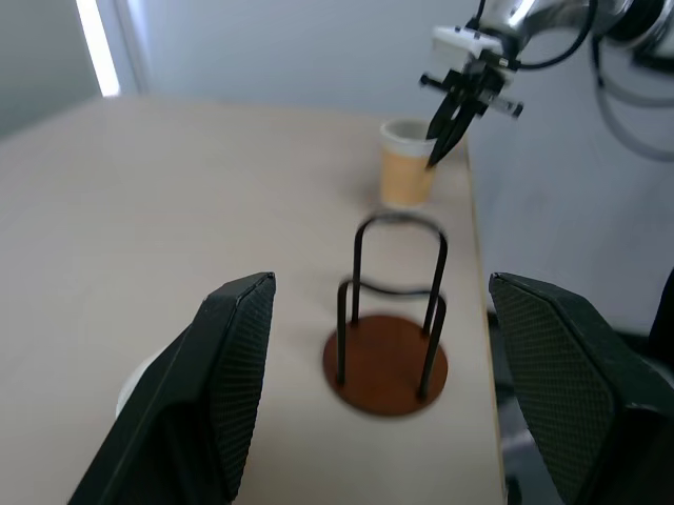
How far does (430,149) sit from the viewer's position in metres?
0.464

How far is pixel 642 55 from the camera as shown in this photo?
0.472 metres

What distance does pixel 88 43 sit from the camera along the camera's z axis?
0.929 meters

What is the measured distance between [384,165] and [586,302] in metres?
0.434

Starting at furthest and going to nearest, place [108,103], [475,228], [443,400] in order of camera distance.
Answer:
[108,103] > [475,228] > [443,400]

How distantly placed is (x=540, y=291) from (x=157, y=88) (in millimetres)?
1140

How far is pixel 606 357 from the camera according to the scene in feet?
0.208

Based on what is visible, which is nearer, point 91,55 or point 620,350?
point 620,350

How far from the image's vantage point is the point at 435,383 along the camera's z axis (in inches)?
12.68

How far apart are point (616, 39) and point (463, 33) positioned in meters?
0.201

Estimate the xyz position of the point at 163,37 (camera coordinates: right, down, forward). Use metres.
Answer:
(-0.401, -0.504, 0.951)

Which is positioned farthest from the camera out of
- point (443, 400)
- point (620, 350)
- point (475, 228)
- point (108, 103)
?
point (108, 103)

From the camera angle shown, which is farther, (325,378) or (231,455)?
(325,378)

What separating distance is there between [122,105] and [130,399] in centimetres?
97.8

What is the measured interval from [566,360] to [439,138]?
42.1cm

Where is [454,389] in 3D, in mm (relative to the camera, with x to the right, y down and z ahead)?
(91, 106, 324)

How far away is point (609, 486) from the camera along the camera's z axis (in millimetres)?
63

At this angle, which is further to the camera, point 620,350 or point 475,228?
point 475,228

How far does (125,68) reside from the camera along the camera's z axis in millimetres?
991

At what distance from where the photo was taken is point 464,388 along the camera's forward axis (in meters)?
0.325

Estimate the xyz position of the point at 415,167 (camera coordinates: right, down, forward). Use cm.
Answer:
(8.9, -9.9, 47.6)

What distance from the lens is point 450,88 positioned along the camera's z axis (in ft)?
1.436

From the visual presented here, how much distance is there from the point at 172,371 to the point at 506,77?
1.449 ft
